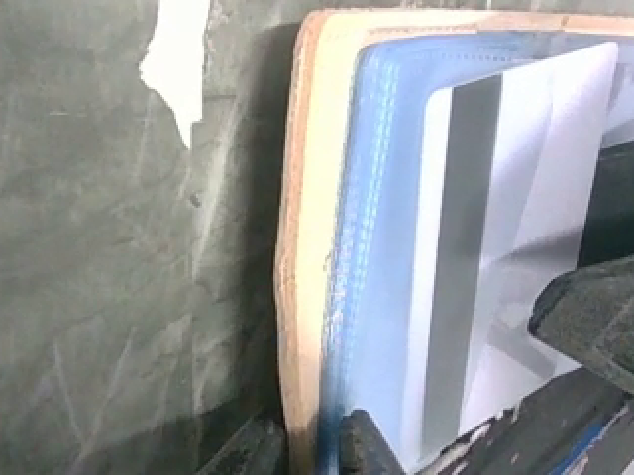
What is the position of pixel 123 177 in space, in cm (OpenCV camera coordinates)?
(-2.5, -0.8, 11.3)

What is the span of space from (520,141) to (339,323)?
0.053m

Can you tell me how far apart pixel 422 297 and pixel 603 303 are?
3.3cm

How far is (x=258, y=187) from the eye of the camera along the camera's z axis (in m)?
0.134

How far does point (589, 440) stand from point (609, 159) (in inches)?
7.28

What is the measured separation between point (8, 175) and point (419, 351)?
3.57 inches

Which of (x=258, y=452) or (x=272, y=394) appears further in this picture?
(x=272, y=394)

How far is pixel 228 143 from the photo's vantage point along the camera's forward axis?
12.6cm

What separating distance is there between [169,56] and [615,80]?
0.374 feet

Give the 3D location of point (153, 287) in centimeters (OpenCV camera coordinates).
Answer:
(-2.3, 0.7, 12.2)

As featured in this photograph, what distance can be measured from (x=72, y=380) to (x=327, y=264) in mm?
43

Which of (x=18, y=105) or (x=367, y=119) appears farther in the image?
(x=367, y=119)

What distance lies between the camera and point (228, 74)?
0.122m

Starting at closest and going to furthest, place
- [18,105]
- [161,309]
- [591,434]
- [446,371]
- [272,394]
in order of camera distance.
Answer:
1. [18,105]
2. [161,309]
3. [272,394]
4. [446,371]
5. [591,434]

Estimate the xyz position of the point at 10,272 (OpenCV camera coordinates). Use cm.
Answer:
(-3.6, 0.4, 10.3)

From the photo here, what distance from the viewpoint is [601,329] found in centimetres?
15.1

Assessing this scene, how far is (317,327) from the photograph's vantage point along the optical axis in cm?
13.8

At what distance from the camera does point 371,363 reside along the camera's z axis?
6.04 inches

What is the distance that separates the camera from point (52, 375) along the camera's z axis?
11.3cm

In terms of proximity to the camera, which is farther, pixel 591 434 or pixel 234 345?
pixel 591 434

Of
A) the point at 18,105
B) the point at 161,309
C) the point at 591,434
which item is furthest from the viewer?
the point at 591,434

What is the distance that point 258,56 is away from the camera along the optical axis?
0.125 meters

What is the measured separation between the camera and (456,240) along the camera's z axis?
0.161 m
